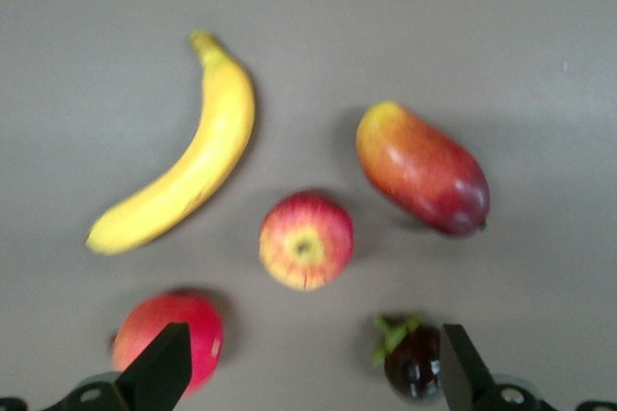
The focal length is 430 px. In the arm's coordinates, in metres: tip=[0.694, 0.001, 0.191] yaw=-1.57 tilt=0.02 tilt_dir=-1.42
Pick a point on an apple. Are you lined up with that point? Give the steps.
Apple: pixel (306, 241)
Going straight down, the gripper lands at: (324, 258)
Offset right in the picture ≈ -0.013 m
Offset up in the picture ≈ 0.012 m
Picture right, in the arm's axes = (cos(yaw), sin(yaw)) = (cos(-1.57), sin(-1.57)) = (0.001, -1.000)
Picture up, in the arm's axes = (-sin(yaw), cos(yaw)) = (1.000, 0.001)
Move = offset right · picture right + offset up · picture up = -0.013 · (0.001, -1.000) + 0.012 · (1.000, 0.001) = (0.012, 0.013) m
Target = tip + move = (0.694, 0.001) + (0.012, 0.013) = (0.706, 0.014) m
Distance to move = √(0.012² + 0.013²) = 0.018 m
Lined up (within 0.02 m)? 0.018 < 0.02, so yes
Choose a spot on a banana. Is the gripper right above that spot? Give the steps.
Banana: pixel (145, 215)
Going straight down, the gripper lands at: (324, 258)
Offset right in the picture ≈ -0.138 m
Offset up in the picture ≈ 0.029 m
Picture right, in the arm's axes = (cos(yaw), sin(yaw)) = (cos(-1.57), sin(-1.57)) = (0.001, -1.000)
Picture up, in the arm's axes = (-sin(yaw), cos(yaw)) = (1.000, 0.001)
Move = offset right · picture right + offset up · picture up = -0.138 · (0.001, -1.000) + 0.029 · (1.000, 0.001) = (0.029, 0.138) m
Target = tip + move = (0.694, 0.001) + (0.029, 0.138) = (0.723, 0.139) m
Distance to move = √(0.029² + 0.138²) = 0.141 m
Lined up (within 0.02 m)? 0.141 ≥ 0.02, so no
